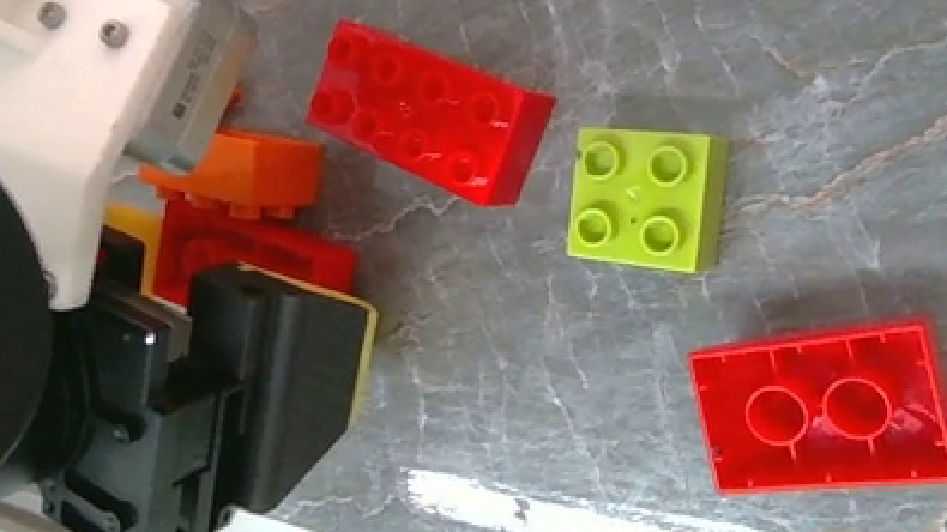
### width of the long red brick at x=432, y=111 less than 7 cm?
yep

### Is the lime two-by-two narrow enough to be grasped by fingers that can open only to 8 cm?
yep

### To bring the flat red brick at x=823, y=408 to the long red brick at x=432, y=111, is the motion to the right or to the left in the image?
left

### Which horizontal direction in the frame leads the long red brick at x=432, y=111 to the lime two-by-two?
right

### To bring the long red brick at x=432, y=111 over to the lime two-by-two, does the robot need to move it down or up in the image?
down

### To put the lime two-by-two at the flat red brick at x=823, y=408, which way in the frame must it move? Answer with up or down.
down

